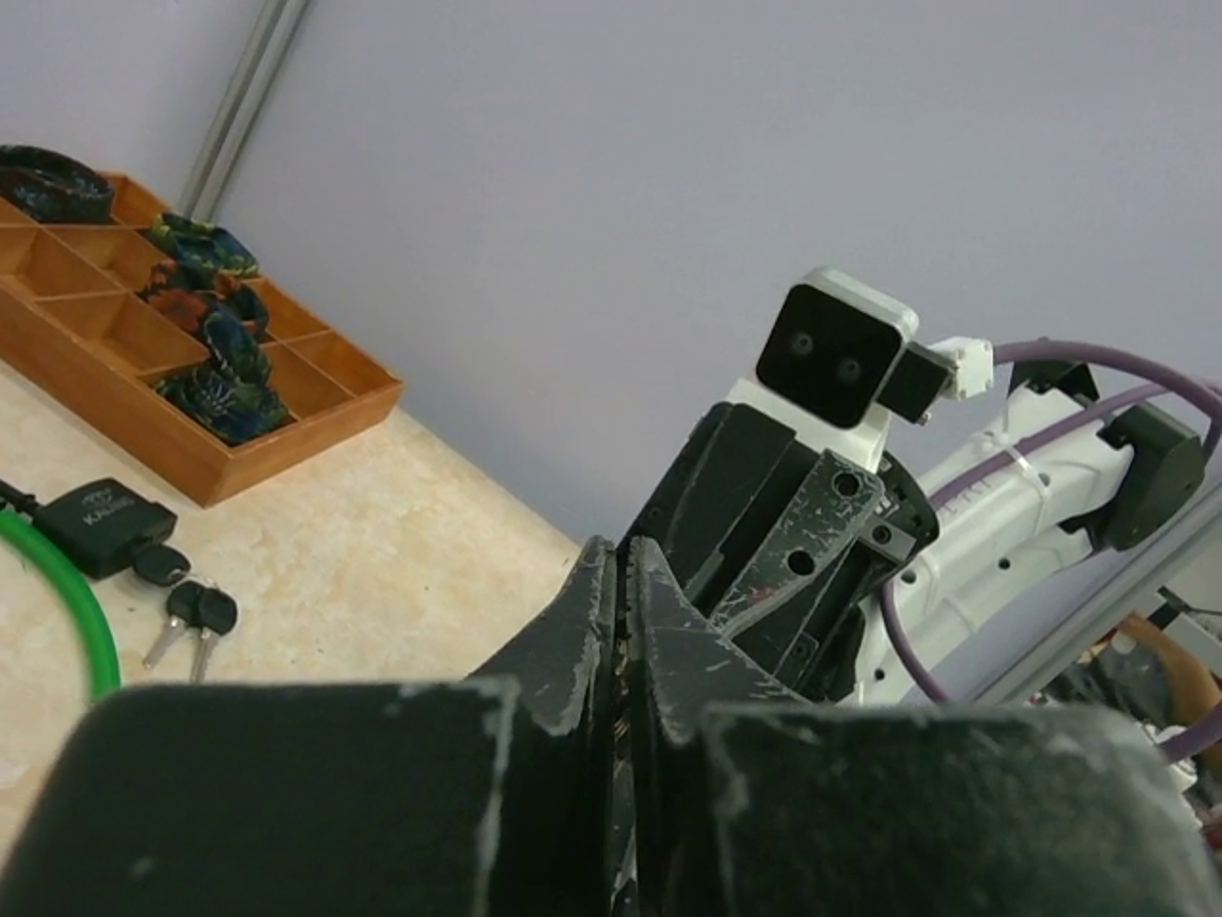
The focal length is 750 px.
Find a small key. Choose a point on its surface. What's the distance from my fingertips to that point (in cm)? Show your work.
Where the fingertips would meet: at (625, 555), depth ≈ 14.9 cm
Small key: at (184, 597), depth ≈ 43.4 cm
Ahead = object depth − fingertip depth = 43.4 − 14.9 = 28.5 cm
Right of the fingertips ≈ -25.7 cm
Down from the fingertips ≈ 6.2 cm
Total distance = √(ahead² + right² + down²) = √(28.5² + (-25.7)² + 6.2²) = 38.9 cm
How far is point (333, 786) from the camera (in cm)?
3.3
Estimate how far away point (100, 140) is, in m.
0.695
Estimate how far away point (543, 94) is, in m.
0.738
